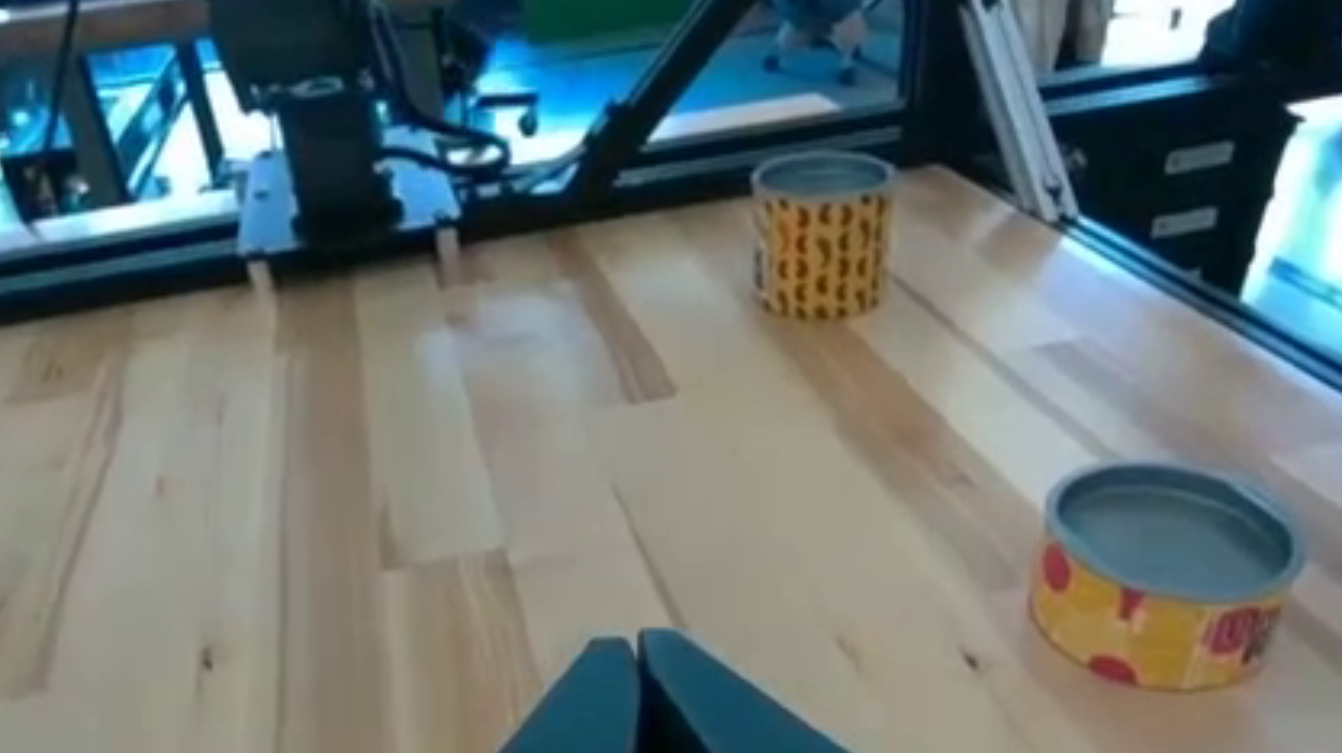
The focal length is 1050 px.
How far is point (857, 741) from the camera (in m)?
0.279
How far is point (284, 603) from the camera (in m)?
0.353
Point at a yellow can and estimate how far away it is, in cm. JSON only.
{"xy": [819, 191], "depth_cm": 48.0}
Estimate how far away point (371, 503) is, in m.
0.397
